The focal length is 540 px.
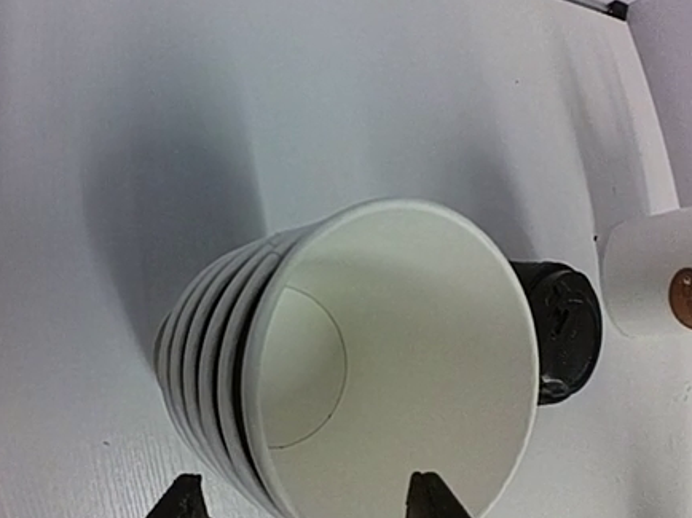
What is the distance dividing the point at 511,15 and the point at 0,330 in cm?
43.7

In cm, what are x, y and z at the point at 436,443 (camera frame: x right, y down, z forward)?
(2.8, 5.8, 16.1)

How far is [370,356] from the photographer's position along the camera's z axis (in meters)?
0.20

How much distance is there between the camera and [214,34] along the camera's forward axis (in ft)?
0.92

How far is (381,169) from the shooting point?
32.4 cm

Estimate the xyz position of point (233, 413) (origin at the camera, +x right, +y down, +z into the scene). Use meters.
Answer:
(-0.024, 0.034, 0.114)

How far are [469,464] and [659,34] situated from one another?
1.966ft

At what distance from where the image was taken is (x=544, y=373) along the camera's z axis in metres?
0.32

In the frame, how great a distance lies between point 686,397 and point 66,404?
55.6 centimetres

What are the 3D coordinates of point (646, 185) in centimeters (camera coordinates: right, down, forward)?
(30.4, -6.9, 48.7)

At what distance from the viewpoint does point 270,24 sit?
300mm

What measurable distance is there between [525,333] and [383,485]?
65 millimetres

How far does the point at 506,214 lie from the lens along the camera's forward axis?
1.223ft

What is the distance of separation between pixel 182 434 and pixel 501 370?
15.9cm

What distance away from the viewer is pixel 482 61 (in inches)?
15.23

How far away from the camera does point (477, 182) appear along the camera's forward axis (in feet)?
1.19

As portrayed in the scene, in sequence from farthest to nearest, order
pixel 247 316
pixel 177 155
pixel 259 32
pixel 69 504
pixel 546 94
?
pixel 546 94, pixel 259 32, pixel 177 155, pixel 69 504, pixel 247 316

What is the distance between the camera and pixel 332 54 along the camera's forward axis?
319mm

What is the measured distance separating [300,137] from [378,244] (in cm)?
16.2

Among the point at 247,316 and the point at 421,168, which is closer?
the point at 247,316

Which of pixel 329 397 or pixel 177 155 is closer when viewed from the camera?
pixel 329 397

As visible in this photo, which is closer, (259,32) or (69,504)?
(69,504)

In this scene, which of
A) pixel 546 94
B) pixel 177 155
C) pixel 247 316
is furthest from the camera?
pixel 546 94
